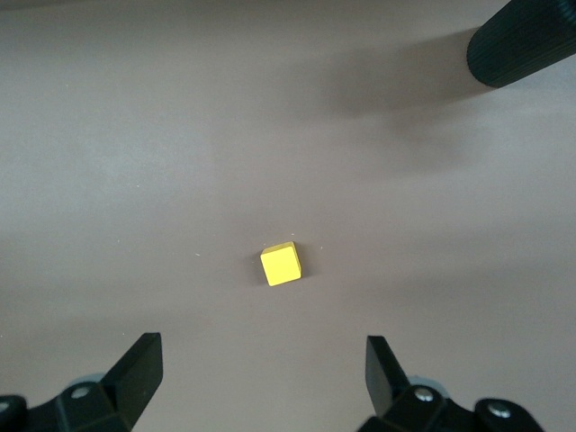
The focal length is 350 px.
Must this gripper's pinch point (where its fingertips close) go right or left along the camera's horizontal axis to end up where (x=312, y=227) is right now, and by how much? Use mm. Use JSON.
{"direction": "right", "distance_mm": 46}

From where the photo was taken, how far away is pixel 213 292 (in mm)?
566

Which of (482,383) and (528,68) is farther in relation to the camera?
(482,383)

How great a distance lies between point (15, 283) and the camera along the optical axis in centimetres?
57.6

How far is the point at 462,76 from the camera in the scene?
51.5 centimetres

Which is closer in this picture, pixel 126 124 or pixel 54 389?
pixel 126 124

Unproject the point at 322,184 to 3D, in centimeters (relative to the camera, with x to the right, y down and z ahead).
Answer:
(5.0, -5.2, 54.0)

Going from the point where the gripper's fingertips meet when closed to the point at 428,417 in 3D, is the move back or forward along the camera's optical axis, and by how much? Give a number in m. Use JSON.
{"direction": "back", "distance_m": 0.069}

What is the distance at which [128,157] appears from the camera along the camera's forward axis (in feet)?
1.792

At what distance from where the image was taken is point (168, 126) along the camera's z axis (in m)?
0.539

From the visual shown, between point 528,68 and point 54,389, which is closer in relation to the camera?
point 528,68

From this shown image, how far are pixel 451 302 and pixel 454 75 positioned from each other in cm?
35.1

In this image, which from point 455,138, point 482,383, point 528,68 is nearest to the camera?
point 528,68

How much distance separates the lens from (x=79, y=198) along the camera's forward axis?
55.6 centimetres

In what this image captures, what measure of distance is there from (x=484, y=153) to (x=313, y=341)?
0.398 m

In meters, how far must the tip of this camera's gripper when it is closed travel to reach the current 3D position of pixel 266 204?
0.392

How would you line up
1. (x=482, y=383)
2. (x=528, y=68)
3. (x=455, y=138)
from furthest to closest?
(x=482, y=383), (x=455, y=138), (x=528, y=68)

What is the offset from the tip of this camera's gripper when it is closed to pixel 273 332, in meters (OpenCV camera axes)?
(-0.017, 0.129, 0.406)

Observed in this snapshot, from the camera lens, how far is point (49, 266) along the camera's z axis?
571mm

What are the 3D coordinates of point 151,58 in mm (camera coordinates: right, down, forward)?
(-212, -242, 529)

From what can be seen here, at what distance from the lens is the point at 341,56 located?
0.519 m

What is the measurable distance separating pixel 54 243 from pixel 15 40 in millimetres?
318

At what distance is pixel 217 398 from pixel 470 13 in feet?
2.367

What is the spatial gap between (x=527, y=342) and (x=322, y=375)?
0.335 m

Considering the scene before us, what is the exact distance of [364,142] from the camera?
0.531m

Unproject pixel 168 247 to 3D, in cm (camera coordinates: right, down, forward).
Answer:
(-19.6, 4.9, 56.0)

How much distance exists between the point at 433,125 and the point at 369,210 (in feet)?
0.522
